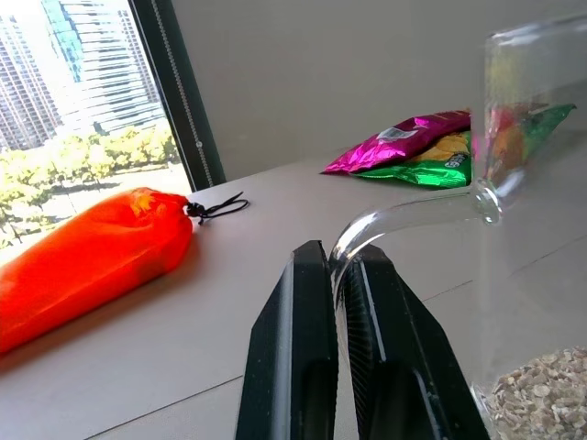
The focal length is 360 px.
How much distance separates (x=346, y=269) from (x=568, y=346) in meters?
0.121

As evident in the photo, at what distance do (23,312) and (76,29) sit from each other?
96.3cm

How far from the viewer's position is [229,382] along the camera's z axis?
0.532 feet

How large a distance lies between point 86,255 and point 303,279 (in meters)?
0.223

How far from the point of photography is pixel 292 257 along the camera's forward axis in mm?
82

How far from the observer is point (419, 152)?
1.200ft

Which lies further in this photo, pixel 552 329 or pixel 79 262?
pixel 79 262

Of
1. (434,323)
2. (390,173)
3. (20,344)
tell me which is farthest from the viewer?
(390,173)

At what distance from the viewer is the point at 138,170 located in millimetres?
1113

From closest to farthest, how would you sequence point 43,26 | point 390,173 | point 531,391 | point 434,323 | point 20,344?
1. point 434,323
2. point 531,391
3. point 20,344
4. point 390,173
5. point 43,26

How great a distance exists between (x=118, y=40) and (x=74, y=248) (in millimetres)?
921

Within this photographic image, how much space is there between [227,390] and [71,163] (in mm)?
1129

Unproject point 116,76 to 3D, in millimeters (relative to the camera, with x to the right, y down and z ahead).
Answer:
(-489, -406, 993)

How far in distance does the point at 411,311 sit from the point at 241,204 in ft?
1.143

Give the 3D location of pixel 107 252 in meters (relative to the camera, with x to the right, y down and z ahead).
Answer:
(-0.127, 0.021, 0.248)

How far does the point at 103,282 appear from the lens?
239mm

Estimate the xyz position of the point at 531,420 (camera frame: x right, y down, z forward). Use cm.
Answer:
(8.8, 7.3, 13.2)

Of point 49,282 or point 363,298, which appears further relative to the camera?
point 49,282

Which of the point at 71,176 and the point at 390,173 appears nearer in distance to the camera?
the point at 390,173

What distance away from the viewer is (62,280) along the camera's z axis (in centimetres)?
23.2

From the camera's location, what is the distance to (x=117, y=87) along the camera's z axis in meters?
1.007

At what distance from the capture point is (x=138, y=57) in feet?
3.231

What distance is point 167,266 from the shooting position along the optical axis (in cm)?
27.0
